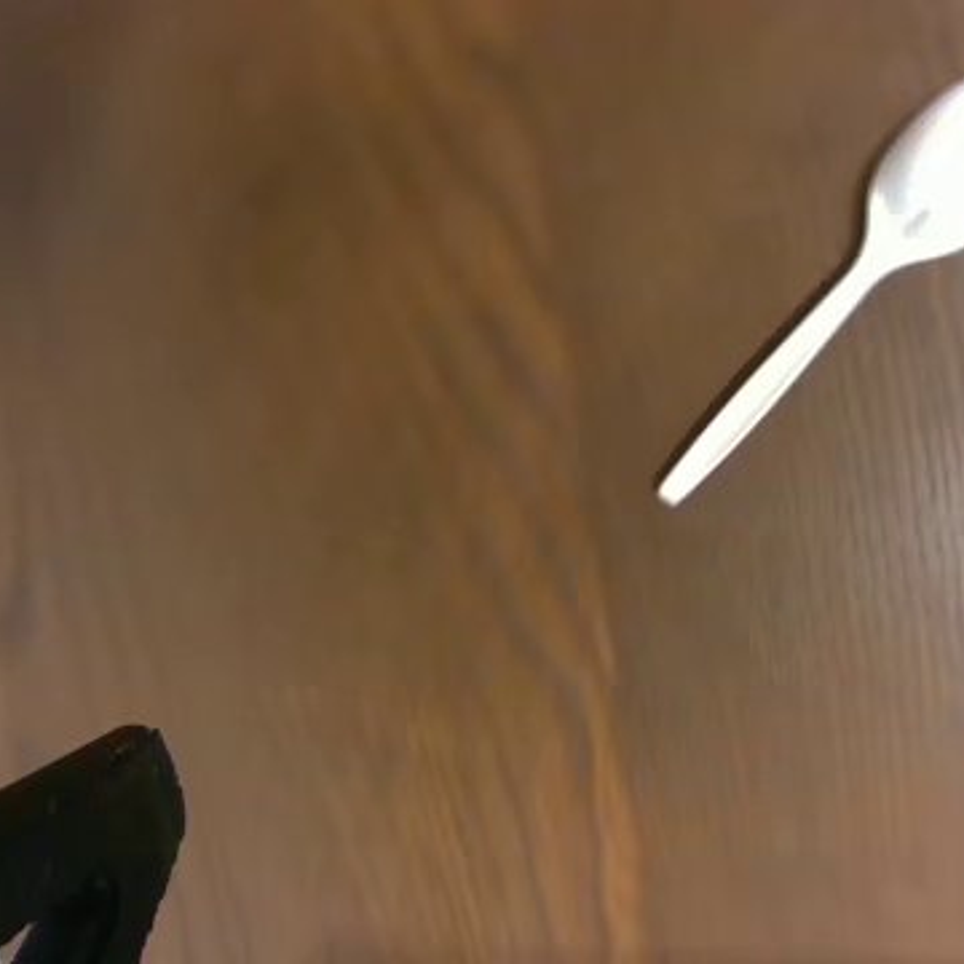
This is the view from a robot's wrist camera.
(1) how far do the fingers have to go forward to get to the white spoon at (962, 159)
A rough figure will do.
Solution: Around 20 cm forward.
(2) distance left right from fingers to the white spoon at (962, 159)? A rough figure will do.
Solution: My estimate is 11 cm to the right.
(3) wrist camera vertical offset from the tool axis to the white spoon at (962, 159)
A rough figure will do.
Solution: It's 5 cm up.
